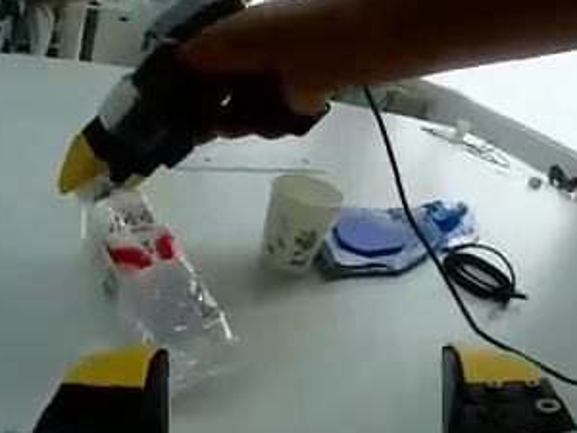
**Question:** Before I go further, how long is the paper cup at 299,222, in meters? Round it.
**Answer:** around 0.10 m

